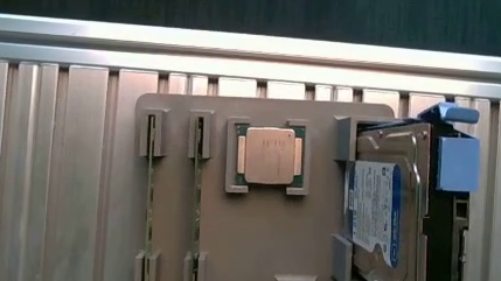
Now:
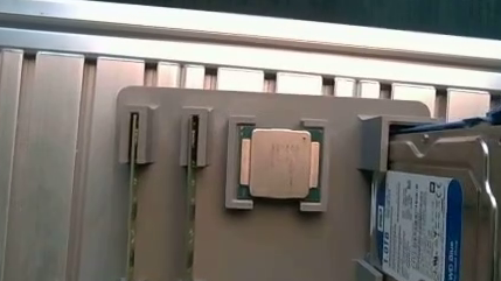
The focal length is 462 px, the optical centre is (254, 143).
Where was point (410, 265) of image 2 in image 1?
[370, 233]
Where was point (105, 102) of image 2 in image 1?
[126, 106]
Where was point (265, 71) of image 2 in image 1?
[258, 80]
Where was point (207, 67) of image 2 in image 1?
[210, 77]
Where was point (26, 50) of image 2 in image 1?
[61, 64]
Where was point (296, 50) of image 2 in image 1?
[283, 63]
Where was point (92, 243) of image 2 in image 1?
[117, 222]
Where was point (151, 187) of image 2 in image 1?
[164, 175]
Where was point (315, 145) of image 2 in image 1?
[299, 140]
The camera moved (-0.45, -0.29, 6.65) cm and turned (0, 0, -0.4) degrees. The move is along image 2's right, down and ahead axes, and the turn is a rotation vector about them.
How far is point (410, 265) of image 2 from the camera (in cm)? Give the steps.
In image 1: (370, 233)
Lens distortion: small
Without the rotation = (370, 233) rotated by (0, 0, 0.4) degrees = (369, 234)
Disparity in x = 369 - 410 = -41 px
Pixels from centre = 369 - 254 = 115 px
Depth = (focal length * move right - pixels from centre * move ahead) / disparity = (462 * (-0.45) - 115 * 6.65) / (-41) = (-207.9 - 764.75) / (-41) = -972.65 / (-41) = 23.7 cm
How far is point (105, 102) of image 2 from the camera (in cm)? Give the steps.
In image 1: (126, 106)
Lens distortion: small
Without the rotation = (126, 106) rotated by (0, 0, 0.4) degrees = (126, 105)
Disparity in x = 126 - 105 = 21 px
Pixels from centre = 126 - 254 = -128 px
Depth = (focal length * move right - pixels from centre * move ahead) / disparity = (462 * (-0.45) - (-128) * 6.65) / 21 = (-207.9 - (-851.2)) / 21 = 643.3 / 21 = 30.6 cm
